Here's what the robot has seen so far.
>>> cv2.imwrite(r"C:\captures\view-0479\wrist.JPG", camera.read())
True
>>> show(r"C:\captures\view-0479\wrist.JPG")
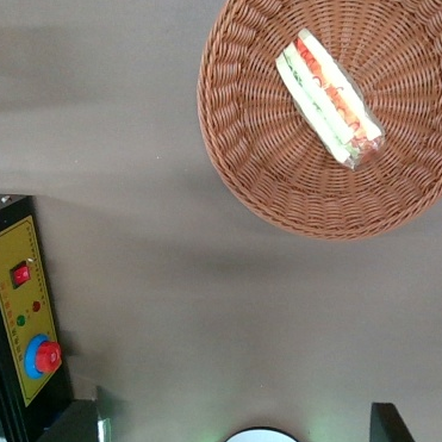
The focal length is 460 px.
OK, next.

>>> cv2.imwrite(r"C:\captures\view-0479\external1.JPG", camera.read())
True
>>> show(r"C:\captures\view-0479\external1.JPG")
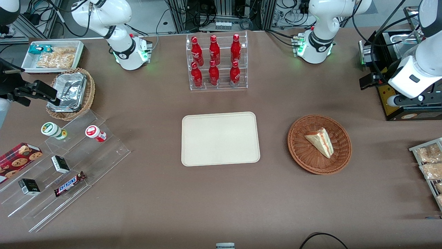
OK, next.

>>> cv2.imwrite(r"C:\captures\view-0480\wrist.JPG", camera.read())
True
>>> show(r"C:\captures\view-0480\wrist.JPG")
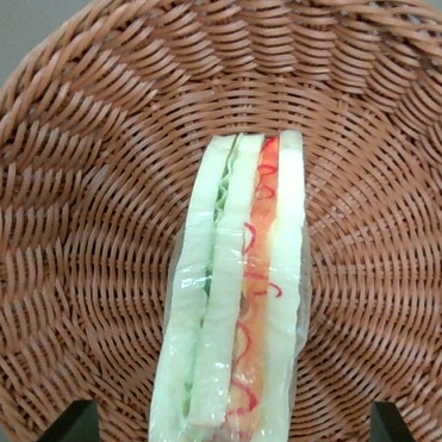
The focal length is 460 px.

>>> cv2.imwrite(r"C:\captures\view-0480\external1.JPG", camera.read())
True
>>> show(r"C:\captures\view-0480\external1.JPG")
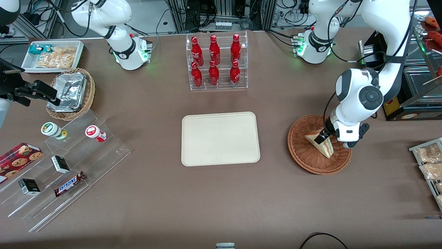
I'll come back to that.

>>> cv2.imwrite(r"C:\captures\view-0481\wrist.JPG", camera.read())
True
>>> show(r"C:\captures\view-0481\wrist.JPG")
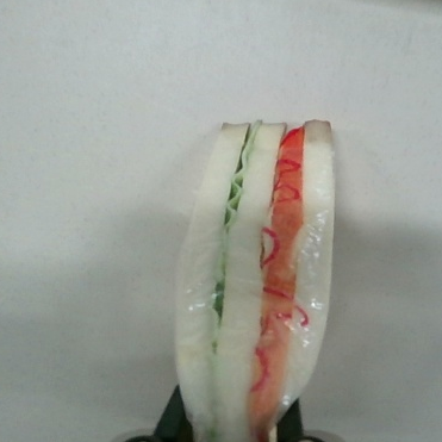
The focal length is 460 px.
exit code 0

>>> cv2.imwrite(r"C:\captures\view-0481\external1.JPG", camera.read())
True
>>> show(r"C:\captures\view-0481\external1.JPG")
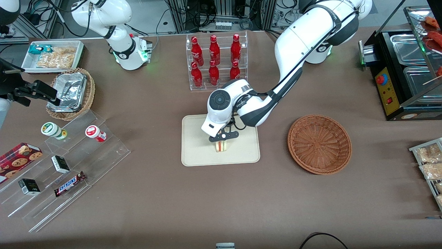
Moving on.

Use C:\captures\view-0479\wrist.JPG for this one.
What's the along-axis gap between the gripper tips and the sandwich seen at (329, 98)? 290 mm.
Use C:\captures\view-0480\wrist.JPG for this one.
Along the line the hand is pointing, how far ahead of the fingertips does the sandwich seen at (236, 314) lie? 7 mm.
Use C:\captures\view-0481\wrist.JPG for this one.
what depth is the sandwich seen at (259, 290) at 135 mm.
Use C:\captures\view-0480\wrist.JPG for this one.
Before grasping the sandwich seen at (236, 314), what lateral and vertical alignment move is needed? Left: 1 mm, then up: 32 mm.
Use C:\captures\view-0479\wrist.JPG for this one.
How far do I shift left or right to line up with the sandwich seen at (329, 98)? Right: 66 mm.
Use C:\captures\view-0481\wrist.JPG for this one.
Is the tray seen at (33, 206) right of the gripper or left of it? Left.
